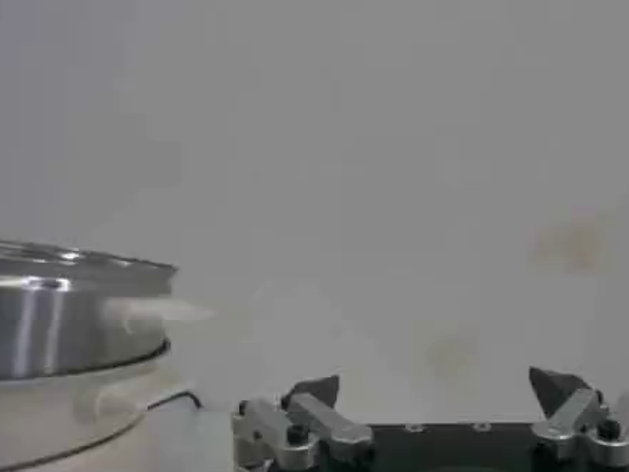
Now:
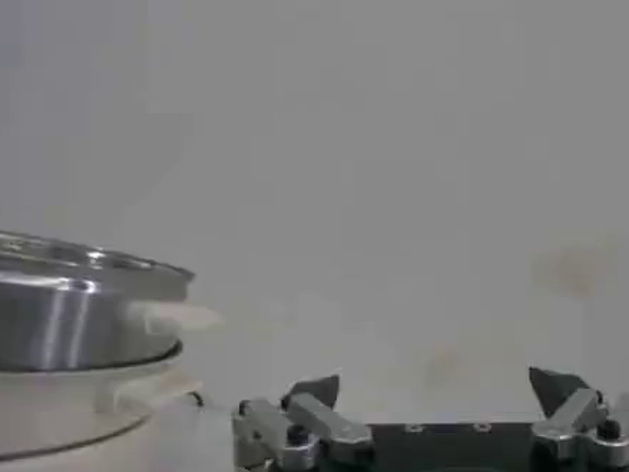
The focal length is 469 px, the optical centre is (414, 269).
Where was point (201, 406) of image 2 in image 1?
[198, 407]
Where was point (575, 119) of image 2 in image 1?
[567, 88]
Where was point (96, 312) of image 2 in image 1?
[72, 312]
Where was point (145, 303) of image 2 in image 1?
[123, 300]
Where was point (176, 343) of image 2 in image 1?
[164, 342]
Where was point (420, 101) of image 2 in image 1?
[406, 79]
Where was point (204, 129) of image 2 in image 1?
[185, 124]
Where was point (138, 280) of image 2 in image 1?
[115, 276]
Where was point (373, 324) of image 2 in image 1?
[372, 313]
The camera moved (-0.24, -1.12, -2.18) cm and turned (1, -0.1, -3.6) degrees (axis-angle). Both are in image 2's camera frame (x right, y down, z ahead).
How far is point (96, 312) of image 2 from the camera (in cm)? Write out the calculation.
In image 1: (72, 312)
Lens distortion: too large to triangulate
Estimated depth ≈ 33.0 cm
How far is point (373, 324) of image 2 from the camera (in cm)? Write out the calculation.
In image 1: (372, 313)
Lens distortion: small
Without the rotation = (372, 313) rotated by (-1, 0.1, 3.6) degrees = (370, 319)
Parallax in y = 319 − 324 = -5 px, too small to triangulate
Estimated depth ≈ 71.7 cm
